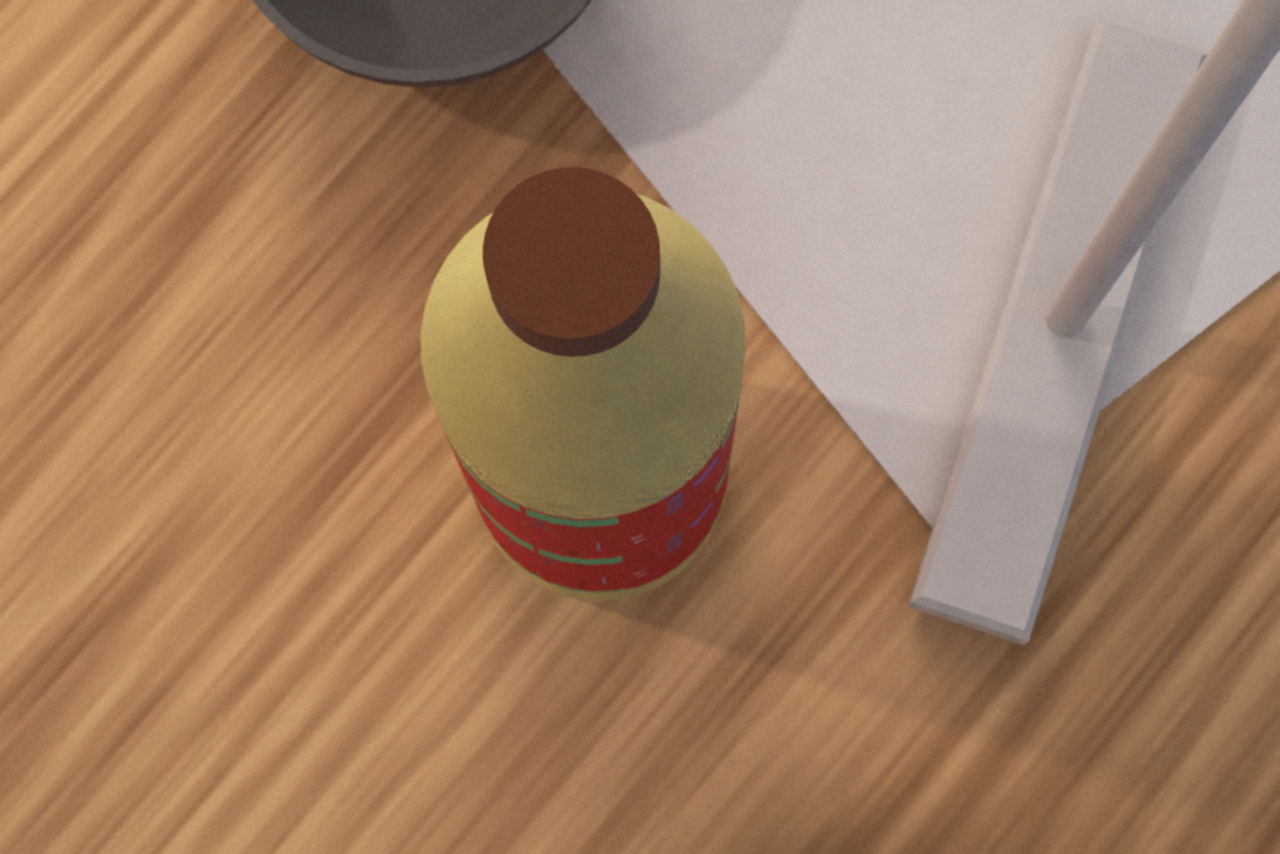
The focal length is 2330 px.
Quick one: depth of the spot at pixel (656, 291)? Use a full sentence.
Along the camera's viewing axis, the spot at pixel (656, 291) is 400 millimeters out.
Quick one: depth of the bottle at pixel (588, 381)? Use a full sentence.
Along the camera's viewing axis, the bottle at pixel (588, 381) is 415 millimeters out.
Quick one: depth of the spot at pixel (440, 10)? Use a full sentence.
Along the camera's viewing axis, the spot at pixel (440, 10) is 608 millimeters out.
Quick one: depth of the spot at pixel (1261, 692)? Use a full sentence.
Along the camera's viewing axis, the spot at pixel (1261, 692) is 575 millimeters out.
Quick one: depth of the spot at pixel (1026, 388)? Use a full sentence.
Along the camera's viewing axis, the spot at pixel (1026, 388) is 578 millimeters out.
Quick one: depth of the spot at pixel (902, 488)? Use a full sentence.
Along the camera's viewing axis, the spot at pixel (902, 488) is 585 millimeters out.
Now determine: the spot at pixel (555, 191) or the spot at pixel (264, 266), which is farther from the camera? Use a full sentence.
Comparing how far the spot at pixel (555, 191) and the spot at pixel (264, 266) are from the camera, the farther is the spot at pixel (264, 266).
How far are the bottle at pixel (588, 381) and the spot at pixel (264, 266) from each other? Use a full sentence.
The vector from the bottle at pixel (588, 381) to the spot at pixel (264, 266) has a length of 207 millimeters.
